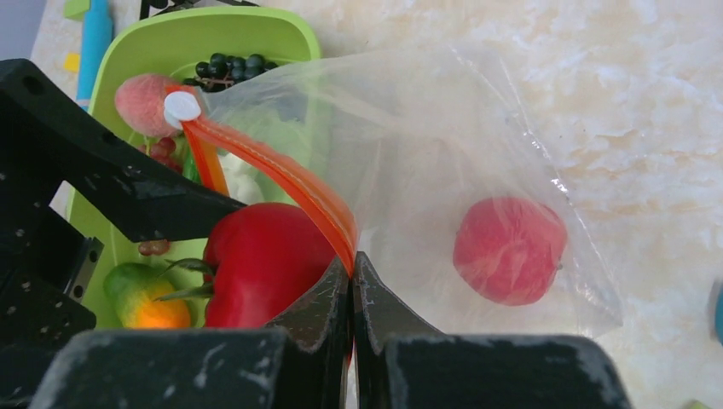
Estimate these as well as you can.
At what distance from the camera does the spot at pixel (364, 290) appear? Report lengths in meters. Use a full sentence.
From the viewpoint of this photo, the spot at pixel (364, 290) is 0.100 m away.
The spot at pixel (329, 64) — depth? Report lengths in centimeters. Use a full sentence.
The depth of the spot at pixel (329, 64) is 37.2 cm.
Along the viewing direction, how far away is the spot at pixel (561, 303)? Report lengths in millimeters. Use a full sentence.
The camera sees the spot at pixel (561, 303) at a depth of 293 mm.
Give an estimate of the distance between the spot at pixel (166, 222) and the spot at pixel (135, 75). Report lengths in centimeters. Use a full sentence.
Measured point to point, the spot at pixel (166, 222) and the spot at pixel (135, 75) are 32.0 cm apart.
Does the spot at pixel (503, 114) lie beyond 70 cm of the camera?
No.
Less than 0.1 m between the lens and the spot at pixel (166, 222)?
No.
